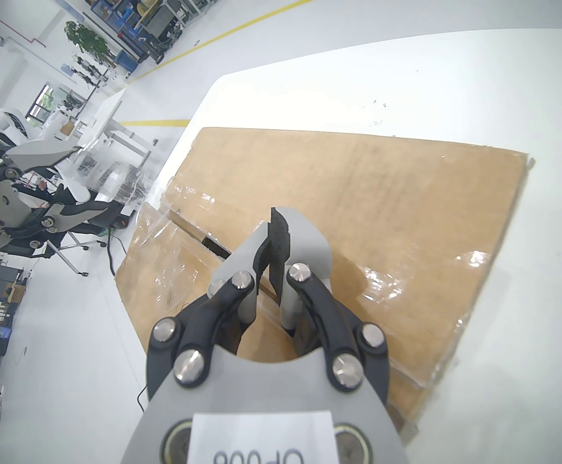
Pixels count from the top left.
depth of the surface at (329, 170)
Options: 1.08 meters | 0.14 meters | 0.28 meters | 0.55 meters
0.14 meters
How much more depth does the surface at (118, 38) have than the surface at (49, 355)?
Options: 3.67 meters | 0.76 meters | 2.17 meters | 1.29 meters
2.17 meters
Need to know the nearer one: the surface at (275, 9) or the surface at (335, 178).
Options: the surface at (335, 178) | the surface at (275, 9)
the surface at (335, 178)
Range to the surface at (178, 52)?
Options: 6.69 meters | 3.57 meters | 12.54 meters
3.57 meters
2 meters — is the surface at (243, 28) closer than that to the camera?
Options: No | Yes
No
